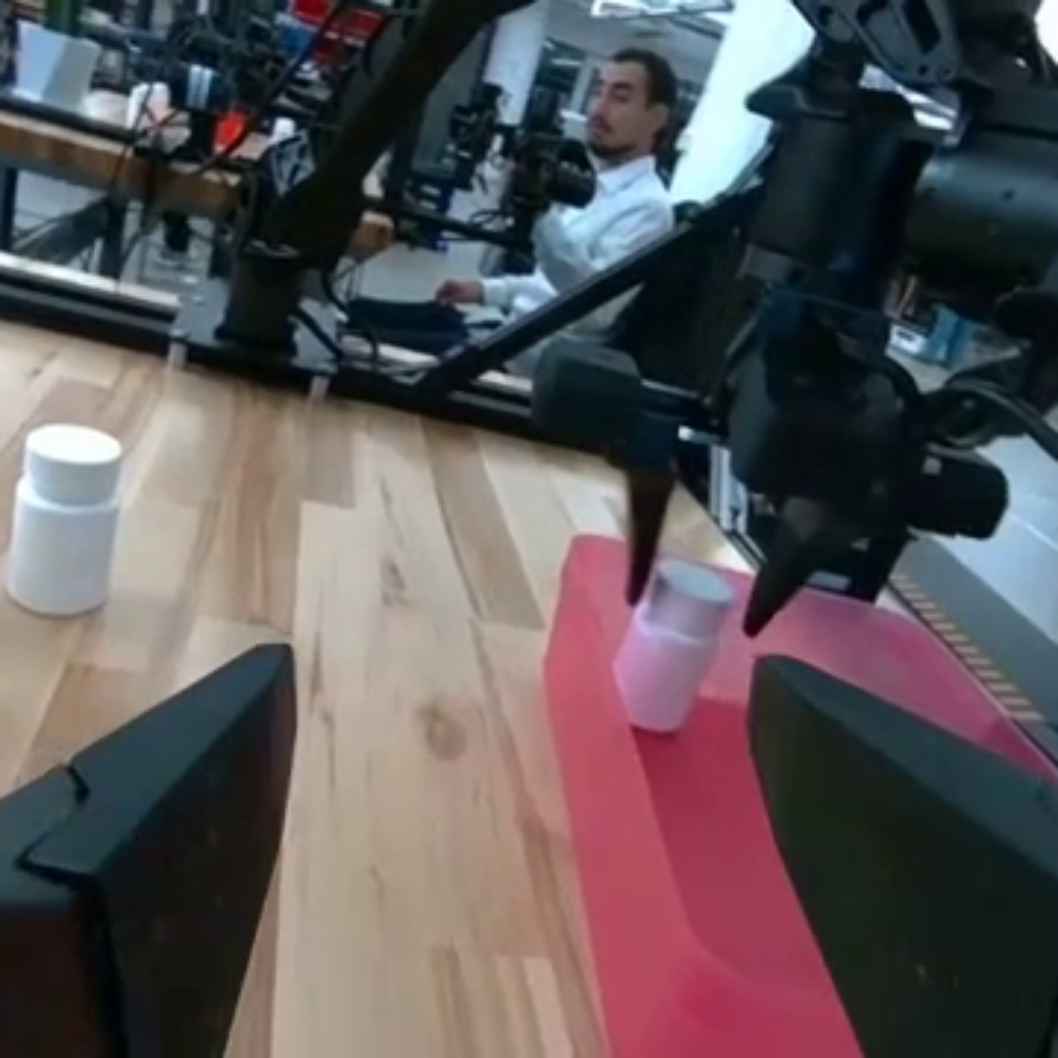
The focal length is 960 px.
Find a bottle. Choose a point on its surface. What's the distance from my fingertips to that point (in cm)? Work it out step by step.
Where the fingertips would meet: at (538, 703), depth: about 11.0 cm
Bottle: at (63, 548), depth: about 38.5 cm
Forward = object depth - fingertip depth = 38.5 - 11.0 = 27.5 cm
Right of the fingertips: about -16.7 cm
Down from the fingertips: about -1.4 cm
Straight-line distance = sqrt(forward^2 + right^2 + down^2) = sqrt(27.5^2 + (-16.7)^2 + (-1.4)^2) = 32.2 cm
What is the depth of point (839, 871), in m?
0.088
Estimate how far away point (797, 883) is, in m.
0.095
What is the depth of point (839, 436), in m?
0.325
